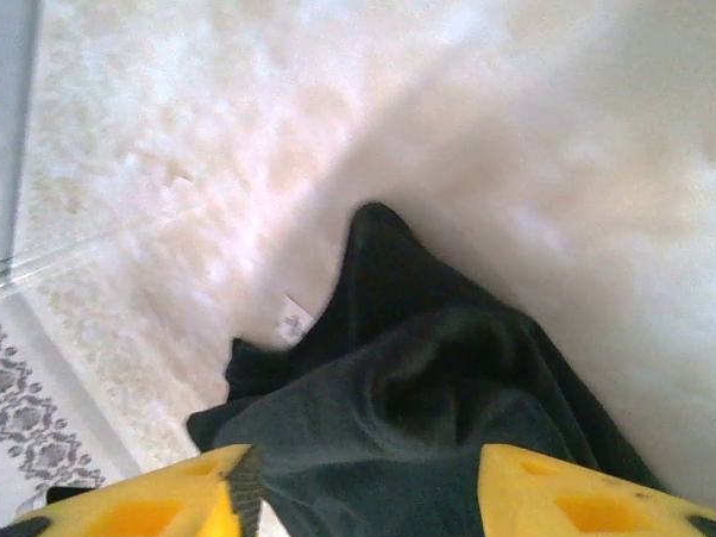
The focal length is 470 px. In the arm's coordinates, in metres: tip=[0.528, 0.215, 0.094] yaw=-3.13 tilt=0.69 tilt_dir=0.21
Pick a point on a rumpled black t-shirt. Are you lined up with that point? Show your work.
Rumpled black t-shirt: at (438, 369)
Going straight down, the gripper lands at: (528, 298)
Error right in the picture ≈ -0.017 m
Error up in the picture ≈ -0.024 m
Picture right, in the arm's axes = (cos(yaw), sin(yaw)) = (cos(-3.13), sin(-3.13)) = (-1.000, -0.012)
Picture up, in the arm's axes = (-sin(yaw), cos(yaw)) = (0.012, -1.000)
Move = error right × picture right + error up × picture up = -0.017 × (-1.000, -0.012) + (-0.024) × (0.012, -1.000) = (0.017, 0.024) m
Target = tip + move = (0.528, 0.215) + (0.017, 0.024) = (0.545, 0.239) m
Length of the move = √(0.017² + 0.024²) = 0.029 m
Lined up (within 0.02 m)? 0.029 ≥ 0.02, so no
